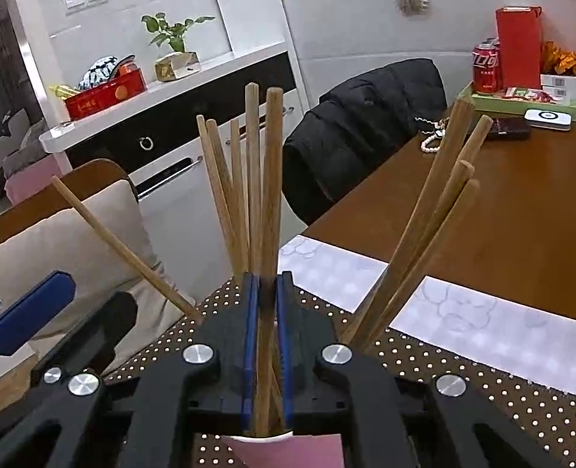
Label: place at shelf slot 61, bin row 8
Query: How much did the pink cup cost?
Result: Can't tell from the photo.
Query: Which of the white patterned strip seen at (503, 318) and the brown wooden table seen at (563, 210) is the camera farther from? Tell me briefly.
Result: Probably the brown wooden table.
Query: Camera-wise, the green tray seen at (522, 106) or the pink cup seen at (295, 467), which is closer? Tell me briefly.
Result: That's the pink cup.
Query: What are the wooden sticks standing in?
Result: A pink cup.
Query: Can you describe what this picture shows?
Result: Wooden sticks stand in a pink cup on a black dotted mat, with dark gripper fingers in front and a brown table, chairs and a white counter behind.
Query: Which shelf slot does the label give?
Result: The label gives shelf slot 61.
